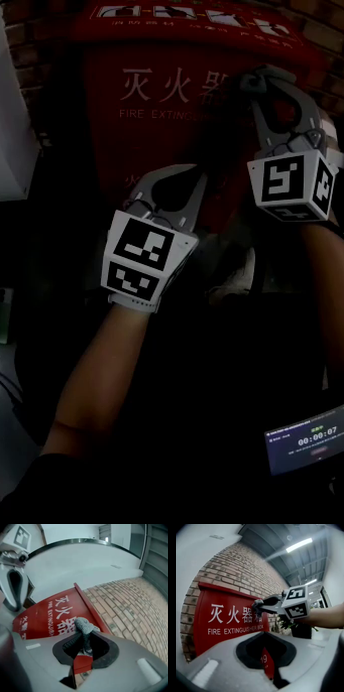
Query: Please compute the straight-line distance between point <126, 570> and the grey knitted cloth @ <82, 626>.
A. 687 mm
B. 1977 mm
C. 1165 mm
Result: C
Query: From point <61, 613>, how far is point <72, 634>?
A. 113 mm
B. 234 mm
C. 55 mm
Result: A
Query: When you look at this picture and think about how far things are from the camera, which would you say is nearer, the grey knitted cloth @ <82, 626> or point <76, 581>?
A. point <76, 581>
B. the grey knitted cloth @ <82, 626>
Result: B
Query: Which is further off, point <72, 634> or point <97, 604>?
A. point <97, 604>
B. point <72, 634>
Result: A
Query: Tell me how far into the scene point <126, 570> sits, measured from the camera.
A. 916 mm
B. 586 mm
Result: B
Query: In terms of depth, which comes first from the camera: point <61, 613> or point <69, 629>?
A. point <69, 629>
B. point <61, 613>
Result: A
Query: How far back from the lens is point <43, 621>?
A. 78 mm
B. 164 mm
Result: B
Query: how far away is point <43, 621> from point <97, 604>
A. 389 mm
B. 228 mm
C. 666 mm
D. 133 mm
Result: A
